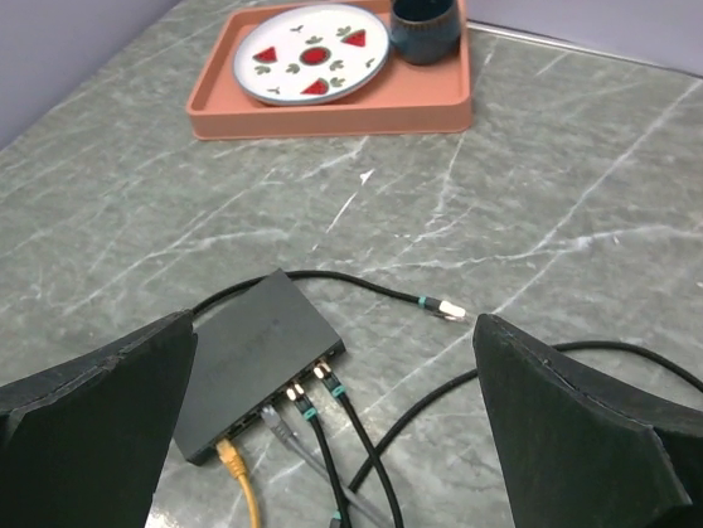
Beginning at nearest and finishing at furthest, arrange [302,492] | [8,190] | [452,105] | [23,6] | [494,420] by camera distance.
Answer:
[494,420]
[302,492]
[452,105]
[8,190]
[23,6]

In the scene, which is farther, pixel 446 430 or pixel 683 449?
pixel 446 430

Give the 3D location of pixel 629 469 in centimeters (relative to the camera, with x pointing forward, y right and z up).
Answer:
(6.7, 3.8, -2.8)

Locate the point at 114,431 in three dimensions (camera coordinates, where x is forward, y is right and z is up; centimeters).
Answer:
(10.0, -4.9, -3.4)

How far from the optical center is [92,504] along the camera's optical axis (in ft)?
0.304

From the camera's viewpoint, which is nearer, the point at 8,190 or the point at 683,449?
the point at 683,449

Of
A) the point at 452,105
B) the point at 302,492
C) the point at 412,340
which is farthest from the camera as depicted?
the point at 452,105

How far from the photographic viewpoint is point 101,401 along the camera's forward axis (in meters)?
0.096

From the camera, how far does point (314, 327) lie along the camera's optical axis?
436mm

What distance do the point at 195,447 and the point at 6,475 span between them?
353 mm

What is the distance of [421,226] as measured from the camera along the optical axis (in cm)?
50.7

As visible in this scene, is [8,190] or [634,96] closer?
[634,96]

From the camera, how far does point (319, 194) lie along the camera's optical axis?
1.808 ft

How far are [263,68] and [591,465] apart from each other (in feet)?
2.150

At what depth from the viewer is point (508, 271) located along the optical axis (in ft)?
1.522

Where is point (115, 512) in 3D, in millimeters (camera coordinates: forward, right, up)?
(102, -49, -52)

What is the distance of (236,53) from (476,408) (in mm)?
535

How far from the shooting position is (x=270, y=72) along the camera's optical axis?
641 mm

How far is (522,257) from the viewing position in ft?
1.540

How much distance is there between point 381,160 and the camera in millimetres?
565

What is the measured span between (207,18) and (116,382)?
0.832 meters

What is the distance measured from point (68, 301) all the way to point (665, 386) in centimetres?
57.0

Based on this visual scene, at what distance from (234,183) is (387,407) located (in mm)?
319
